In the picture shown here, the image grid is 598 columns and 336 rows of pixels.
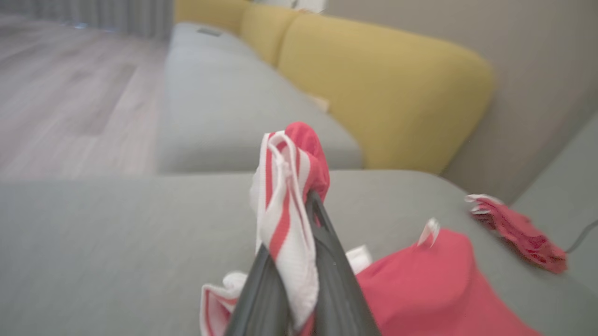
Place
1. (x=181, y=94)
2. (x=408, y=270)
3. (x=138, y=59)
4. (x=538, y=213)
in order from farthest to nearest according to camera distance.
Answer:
1. (x=138, y=59)
2. (x=538, y=213)
3. (x=181, y=94)
4. (x=408, y=270)

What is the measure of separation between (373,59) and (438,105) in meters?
0.28

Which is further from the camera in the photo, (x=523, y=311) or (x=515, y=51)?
(x=515, y=51)

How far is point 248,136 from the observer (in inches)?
21.14

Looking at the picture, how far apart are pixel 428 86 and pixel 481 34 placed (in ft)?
1.23

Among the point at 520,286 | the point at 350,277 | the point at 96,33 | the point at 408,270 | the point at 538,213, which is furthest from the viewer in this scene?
the point at 96,33

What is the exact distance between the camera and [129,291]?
6.94 inches

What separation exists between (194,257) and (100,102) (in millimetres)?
1405

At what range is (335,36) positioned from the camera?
3.138ft

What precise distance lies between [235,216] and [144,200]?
108 mm

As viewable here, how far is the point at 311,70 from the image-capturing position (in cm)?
108.8

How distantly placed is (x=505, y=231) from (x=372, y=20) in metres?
1.20

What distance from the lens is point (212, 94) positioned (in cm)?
64.8

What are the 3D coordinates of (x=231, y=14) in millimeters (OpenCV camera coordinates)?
(-664, -1630, 2224)

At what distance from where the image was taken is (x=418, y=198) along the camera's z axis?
444 mm

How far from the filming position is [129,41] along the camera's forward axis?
2.38 m

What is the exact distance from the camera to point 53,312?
150 mm

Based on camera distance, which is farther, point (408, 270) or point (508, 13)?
point (508, 13)

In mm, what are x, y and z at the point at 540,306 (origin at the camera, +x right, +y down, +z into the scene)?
(338, 181, 295)

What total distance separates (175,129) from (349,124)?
57.6 cm

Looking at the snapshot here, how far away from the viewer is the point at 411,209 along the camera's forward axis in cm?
39.8

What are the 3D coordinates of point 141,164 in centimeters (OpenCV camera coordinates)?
(-59.9, -5.0, 85.8)

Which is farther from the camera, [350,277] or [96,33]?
[96,33]
